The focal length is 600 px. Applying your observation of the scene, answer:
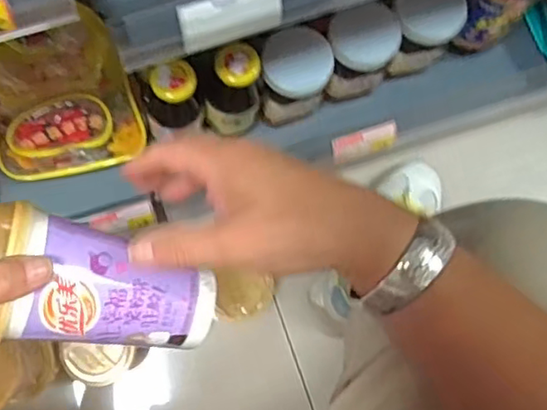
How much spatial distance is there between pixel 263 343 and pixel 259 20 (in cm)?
47.6

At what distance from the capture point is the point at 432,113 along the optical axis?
81.5cm

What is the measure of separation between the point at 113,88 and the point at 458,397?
0.46m

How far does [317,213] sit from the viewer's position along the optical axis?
0.959 ft

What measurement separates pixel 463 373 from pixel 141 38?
294mm

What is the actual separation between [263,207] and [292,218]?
0.050 feet

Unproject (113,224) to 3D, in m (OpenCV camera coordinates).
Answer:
(-0.183, 0.023, 0.670)

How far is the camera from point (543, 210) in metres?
0.42

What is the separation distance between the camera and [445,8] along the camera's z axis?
2.110 ft

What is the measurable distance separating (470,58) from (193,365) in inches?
20.40

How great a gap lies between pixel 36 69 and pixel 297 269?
0.41 metres

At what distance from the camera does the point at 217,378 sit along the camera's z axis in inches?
31.58

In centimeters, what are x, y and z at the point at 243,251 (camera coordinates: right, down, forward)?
(-1.5, 2.3, 29.8)

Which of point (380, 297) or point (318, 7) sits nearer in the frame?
point (380, 297)

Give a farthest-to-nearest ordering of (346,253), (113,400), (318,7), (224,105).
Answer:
(113,400), (224,105), (318,7), (346,253)

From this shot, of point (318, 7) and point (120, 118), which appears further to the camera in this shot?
point (120, 118)

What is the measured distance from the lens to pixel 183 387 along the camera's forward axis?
2.621 ft

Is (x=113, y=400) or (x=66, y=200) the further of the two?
(x=113, y=400)

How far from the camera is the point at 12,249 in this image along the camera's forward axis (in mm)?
305

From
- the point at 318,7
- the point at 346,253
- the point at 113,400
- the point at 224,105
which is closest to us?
the point at 346,253

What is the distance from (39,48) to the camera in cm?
57.3

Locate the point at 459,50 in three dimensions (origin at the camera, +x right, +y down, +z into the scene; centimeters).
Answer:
(21.2, -17.9, 73.7)

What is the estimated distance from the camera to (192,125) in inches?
24.35
